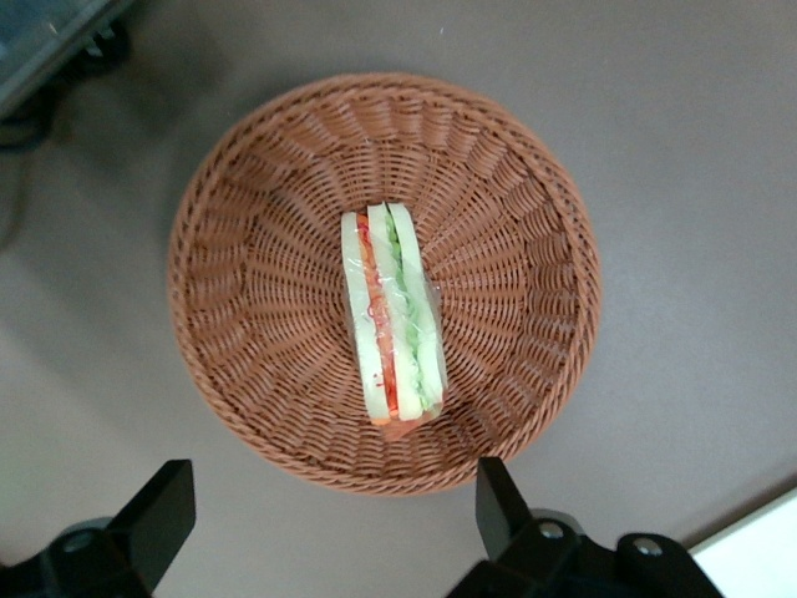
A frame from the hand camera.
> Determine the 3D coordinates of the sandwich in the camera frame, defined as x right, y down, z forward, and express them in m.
(-0.004, 0.008, 0.286)
